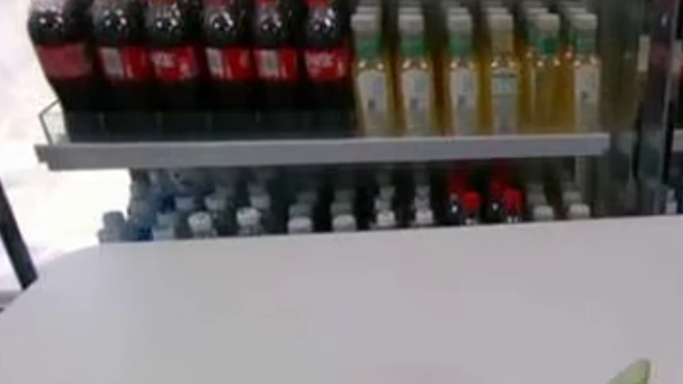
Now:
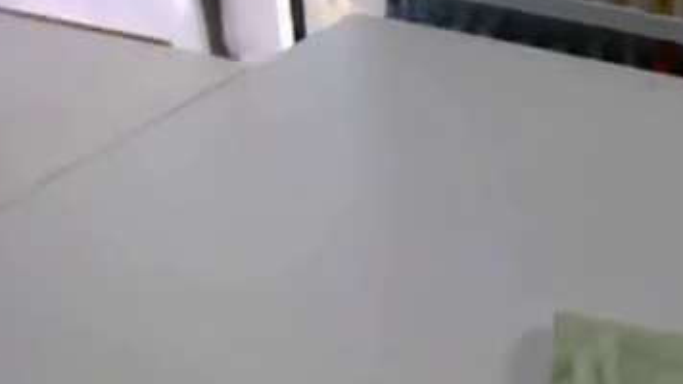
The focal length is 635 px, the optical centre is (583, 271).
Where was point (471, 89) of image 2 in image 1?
[251, 317]
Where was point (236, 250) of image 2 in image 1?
out of view
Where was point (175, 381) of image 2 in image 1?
out of view
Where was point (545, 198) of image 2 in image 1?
out of view
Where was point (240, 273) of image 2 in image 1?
out of view
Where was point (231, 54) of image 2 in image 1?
out of view
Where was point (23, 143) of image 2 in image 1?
out of view
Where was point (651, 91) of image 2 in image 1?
[459, 253]
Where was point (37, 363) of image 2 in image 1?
out of view
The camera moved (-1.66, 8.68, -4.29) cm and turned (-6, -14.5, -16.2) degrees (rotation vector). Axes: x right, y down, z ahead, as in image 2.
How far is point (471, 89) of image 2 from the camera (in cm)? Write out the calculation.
Match in image 1: (251, 317)
Lens distortion: small
With the camera's turn undone = (251, 317) rotated by (6, 14.5, 16.2) degrees = (442, 185)
Disparity in y = 185 - 89 = 96 px
Pixels from centre = 185 - 271 = -86 px
Depth = (focal length · move down - pixels from centre · move ahead) / disparity = (635 · 8.68 - (-86) · (-4.29)) / 96 = (5511.8 - 368.94) / 96 = 5142.86 / 96 = 53.6 cm
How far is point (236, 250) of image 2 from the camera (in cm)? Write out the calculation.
Match in image 1: out of view, so can't triangulate
Depth ≈ 32.8 cm
